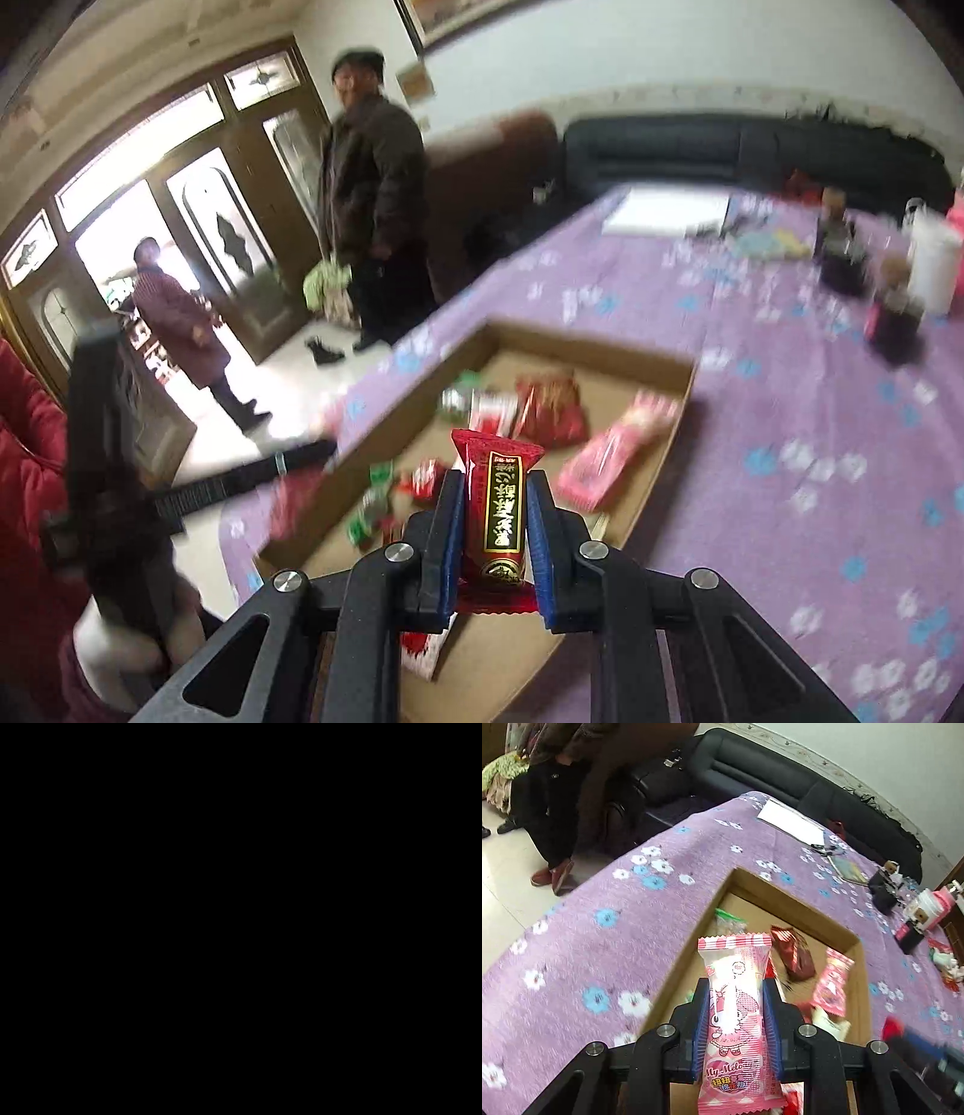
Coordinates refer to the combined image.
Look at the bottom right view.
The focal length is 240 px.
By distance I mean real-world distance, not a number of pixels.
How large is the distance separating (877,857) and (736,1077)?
167.8 cm

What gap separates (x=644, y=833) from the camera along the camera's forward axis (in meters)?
1.141

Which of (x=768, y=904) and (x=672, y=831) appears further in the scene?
(x=672, y=831)

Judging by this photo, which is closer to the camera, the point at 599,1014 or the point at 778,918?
the point at 599,1014

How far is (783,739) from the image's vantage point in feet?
4.245

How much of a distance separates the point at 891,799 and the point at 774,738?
942 mm

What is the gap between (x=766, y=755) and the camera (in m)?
1.253

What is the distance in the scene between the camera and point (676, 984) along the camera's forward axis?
19.0 cm

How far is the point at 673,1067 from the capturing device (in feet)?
0.215

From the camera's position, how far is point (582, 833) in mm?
1123

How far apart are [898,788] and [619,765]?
1.806m

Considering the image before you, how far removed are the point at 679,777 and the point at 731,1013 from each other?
4.775ft

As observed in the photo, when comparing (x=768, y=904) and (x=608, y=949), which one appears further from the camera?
(x=768, y=904)

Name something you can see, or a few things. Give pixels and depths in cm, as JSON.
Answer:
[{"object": "purple flowered cloth", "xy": [565, 948], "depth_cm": 17.3}, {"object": "dark red packet", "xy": [793, 953], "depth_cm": 24.2}, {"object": "white sheet", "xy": [793, 821], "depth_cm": 58.4}, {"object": "pink packet", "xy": [831, 986], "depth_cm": 24.2}]

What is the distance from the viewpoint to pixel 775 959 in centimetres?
25.5

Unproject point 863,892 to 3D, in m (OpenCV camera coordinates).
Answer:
(0.328, -0.064, 0.493)

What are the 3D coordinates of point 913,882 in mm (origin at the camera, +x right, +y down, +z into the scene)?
(1126, -222, 1078)

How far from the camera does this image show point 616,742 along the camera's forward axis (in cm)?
86.3
